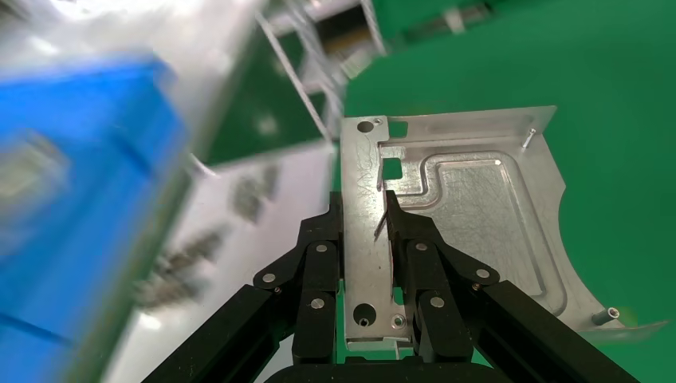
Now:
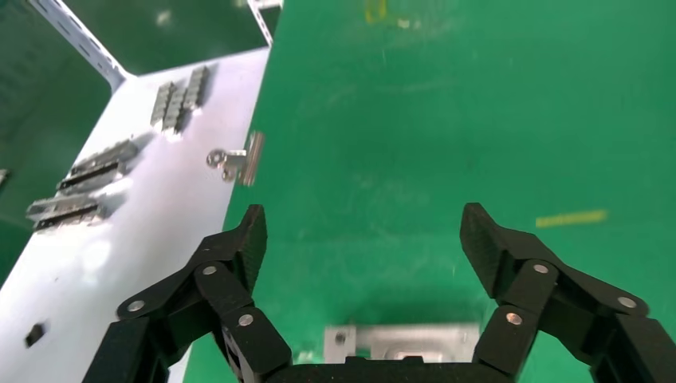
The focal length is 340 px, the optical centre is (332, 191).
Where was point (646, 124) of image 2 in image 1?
out of view
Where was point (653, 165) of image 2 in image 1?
out of view
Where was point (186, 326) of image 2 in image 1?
on the gripper
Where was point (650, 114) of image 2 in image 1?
out of view
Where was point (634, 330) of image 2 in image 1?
on the gripper
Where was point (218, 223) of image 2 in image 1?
hidden
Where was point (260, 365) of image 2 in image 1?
on the gripper
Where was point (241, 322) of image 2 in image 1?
on the gripper
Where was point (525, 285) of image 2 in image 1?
on the gripper
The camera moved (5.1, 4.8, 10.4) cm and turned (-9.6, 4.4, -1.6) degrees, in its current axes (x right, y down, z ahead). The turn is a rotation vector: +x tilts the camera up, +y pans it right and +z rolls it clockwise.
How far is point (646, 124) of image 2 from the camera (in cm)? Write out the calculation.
Same point in image 1: out of view, so can't triangulate
Estimated depth ≈ 28.7 cm
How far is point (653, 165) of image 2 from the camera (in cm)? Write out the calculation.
Same point in image 1: out of view, so can't triangulate
Estimated depth ≈ 26.9 cm
